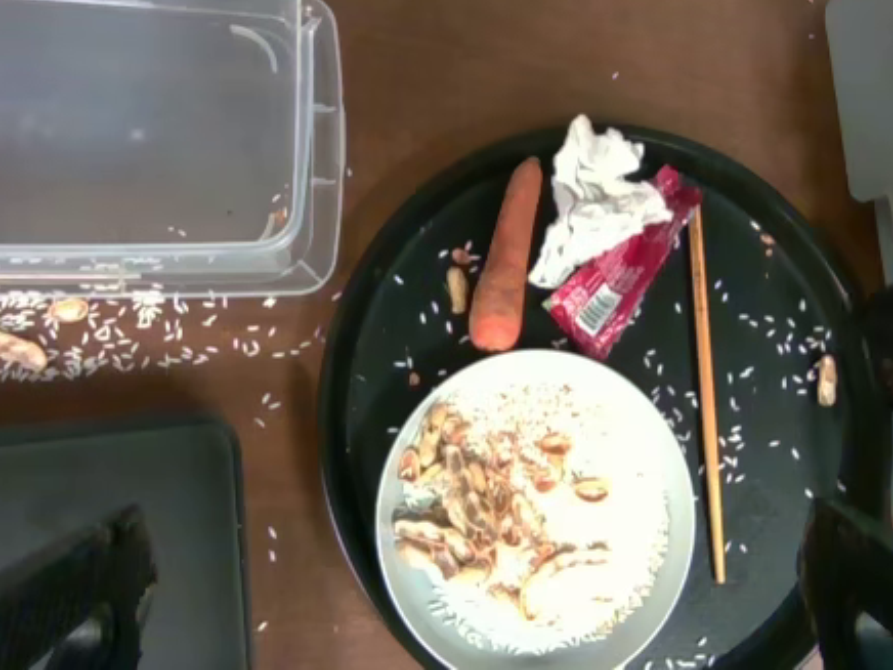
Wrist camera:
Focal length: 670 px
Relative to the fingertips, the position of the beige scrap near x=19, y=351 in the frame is higher.
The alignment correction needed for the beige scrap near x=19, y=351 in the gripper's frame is 9.8 inches left and 4.2 inches down.
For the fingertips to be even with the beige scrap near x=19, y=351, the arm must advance 9.2 inches.
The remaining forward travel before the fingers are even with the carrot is 11.0 inches.
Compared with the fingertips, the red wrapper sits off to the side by 2.7 inches right.
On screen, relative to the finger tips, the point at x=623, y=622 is lower.
